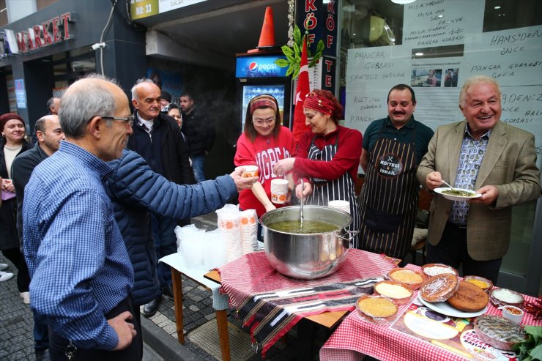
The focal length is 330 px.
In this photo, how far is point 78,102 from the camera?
1.39 m

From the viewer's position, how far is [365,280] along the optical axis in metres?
1.90

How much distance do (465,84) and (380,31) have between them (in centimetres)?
227

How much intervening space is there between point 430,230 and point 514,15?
98.7 inches

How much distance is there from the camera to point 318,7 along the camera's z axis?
4340 mm

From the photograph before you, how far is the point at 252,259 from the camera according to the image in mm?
2191

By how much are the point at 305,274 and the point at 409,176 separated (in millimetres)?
1607

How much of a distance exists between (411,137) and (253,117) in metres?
1.44

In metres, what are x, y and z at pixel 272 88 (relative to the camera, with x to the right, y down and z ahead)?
(0.02, -1.48, 5.31)

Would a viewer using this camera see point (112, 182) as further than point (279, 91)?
No

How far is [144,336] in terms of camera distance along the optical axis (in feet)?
10.5

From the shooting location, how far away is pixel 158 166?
362 cm

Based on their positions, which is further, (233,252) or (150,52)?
(150,52)

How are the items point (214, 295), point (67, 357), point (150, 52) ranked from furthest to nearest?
1. point (150, 52)
2. point (214, 295)
3. point (67, 357)

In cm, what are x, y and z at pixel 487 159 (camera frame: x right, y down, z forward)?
(154, -15, 235)

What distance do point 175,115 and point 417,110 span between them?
3.65 m

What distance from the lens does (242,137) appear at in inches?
127

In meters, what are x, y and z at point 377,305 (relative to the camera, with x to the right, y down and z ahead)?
(0.52, 0.61, 1.60)

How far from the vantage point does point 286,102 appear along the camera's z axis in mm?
5180

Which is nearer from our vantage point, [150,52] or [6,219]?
[6,219]

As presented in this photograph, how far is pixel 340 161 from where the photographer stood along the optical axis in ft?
8.86

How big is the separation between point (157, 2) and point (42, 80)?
6.40 meters

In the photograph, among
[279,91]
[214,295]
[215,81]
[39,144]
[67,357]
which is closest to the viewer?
[67,357]
